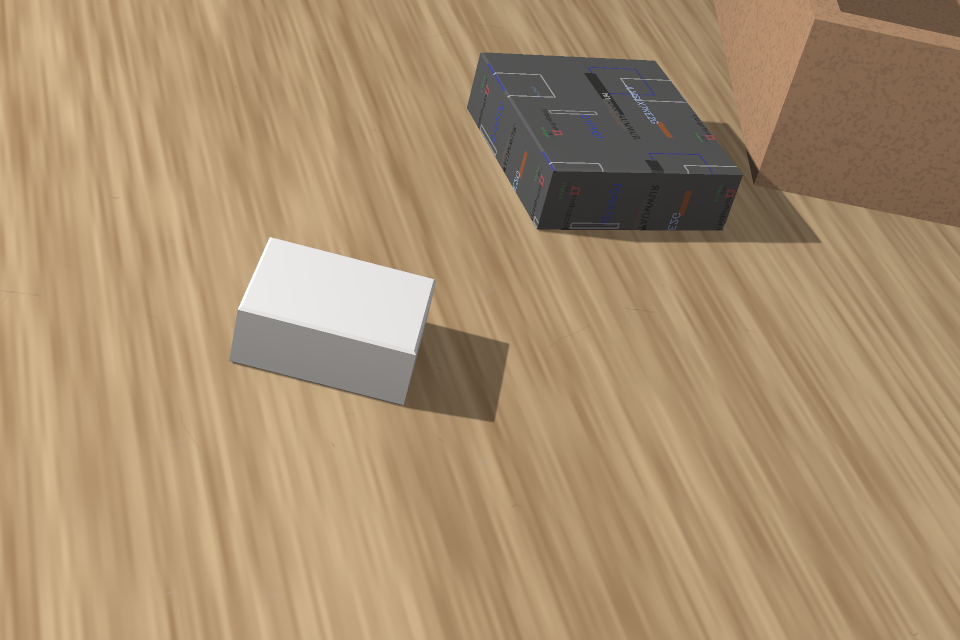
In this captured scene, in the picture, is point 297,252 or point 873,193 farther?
point 873,193

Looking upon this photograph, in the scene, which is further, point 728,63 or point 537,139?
point 728,63

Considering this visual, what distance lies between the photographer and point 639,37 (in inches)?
30.26

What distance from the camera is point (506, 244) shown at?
0.602m

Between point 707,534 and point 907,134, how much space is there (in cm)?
23.8

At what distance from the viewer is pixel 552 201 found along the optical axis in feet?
1.993

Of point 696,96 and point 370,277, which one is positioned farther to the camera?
point 696,96

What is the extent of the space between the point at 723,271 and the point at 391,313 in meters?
0.157

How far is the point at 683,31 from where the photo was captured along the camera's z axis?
785 mm

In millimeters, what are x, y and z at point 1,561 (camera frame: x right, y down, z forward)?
(-122, 62, 428)

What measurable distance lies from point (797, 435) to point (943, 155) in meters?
0.179

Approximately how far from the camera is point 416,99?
0.674 metres

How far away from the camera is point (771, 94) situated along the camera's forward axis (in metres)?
0.678

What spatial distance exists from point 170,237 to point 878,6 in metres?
0.445

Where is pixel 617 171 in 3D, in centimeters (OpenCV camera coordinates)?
(5.0, -5.4, 60.8)

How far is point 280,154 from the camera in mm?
618

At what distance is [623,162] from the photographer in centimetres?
61.4

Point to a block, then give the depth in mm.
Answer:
[332, 321], 505 mm
